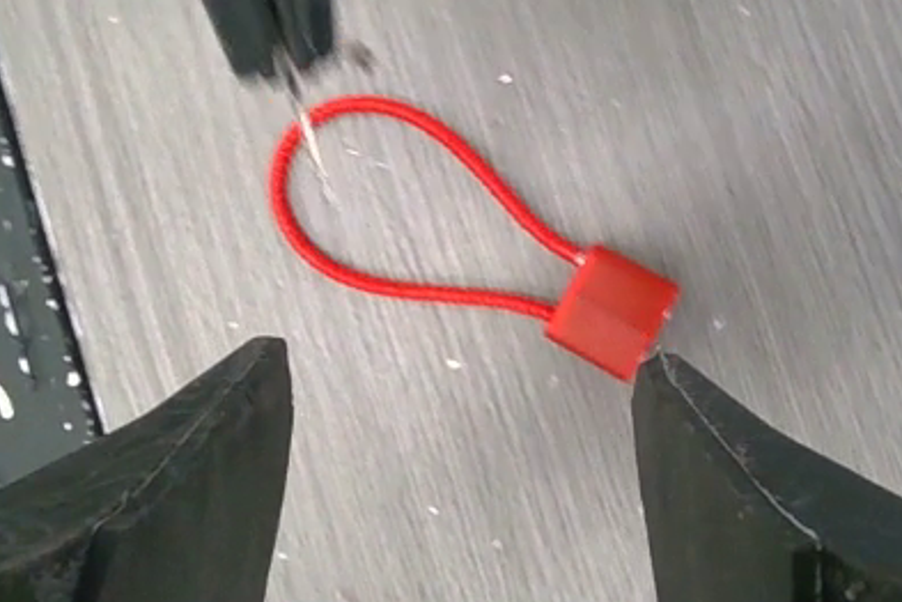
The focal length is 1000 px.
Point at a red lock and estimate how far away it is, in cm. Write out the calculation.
Location: (613, 309)
Edge pixels: (585, 359), (638, 265)
Apparent span = √((638 - 585)² + (359 - 265)²) = 108 px
Physical span ≈ 3.3 cm
Distance from the camera = focal length · physical span / apparent span = 1000 · 3.3 / 108 = 30.6 cm
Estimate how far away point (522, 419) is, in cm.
32.7
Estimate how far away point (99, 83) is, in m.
0.35
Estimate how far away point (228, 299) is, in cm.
34.3
